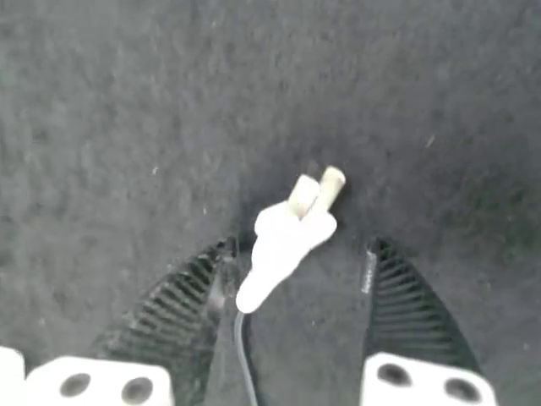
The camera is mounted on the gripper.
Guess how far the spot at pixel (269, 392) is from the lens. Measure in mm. 153 mm
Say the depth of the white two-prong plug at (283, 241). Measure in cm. 11.0 cm
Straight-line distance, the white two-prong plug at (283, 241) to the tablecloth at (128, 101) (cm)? 5.8 cm
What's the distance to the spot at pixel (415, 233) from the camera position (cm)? 12.0 cm
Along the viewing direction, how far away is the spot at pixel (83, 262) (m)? 0.130 m
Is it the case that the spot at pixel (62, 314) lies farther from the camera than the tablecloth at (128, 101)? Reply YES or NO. YES
